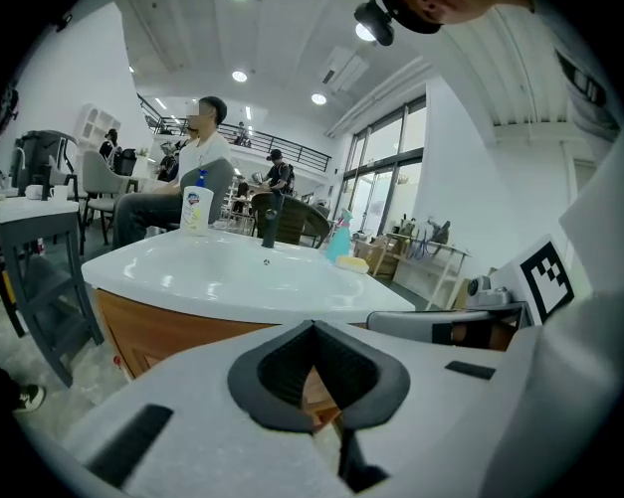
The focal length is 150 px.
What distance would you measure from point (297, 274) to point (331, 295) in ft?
0.328

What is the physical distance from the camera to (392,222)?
2.051 meters

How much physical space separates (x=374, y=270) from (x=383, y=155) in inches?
132.05

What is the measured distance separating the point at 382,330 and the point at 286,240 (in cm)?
73.7

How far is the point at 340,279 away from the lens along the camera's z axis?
14.50 inches

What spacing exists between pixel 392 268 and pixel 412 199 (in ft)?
5.256

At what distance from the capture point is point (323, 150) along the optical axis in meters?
5.357

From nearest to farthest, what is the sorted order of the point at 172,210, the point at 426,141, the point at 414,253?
the point at 172,210 < the point at 414,253 < the point at 426,141

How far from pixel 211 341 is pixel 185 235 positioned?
343 mm

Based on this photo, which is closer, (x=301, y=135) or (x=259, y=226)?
(x=259, y=226)

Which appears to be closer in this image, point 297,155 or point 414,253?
point 414,253

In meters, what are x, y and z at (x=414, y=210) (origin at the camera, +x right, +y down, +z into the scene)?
(1.812, -0.680, 2.310)

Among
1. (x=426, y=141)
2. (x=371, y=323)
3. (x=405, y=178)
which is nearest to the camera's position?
(x=371, y=323)

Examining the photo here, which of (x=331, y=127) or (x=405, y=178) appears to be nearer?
(x=405, y=178)

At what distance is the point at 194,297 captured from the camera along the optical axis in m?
0.150

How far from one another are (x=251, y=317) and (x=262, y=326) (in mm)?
23

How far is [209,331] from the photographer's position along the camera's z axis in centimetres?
16.3

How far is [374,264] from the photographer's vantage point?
224.8 centimetres

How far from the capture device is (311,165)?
549.7 centimetres

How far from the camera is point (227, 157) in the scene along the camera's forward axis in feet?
2.348

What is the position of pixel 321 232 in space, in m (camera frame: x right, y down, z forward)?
(0.059, -0.101, 0.884)

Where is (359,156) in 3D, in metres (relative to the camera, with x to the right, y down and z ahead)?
(1.665, -3.207, 4.573)

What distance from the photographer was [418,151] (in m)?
2.480
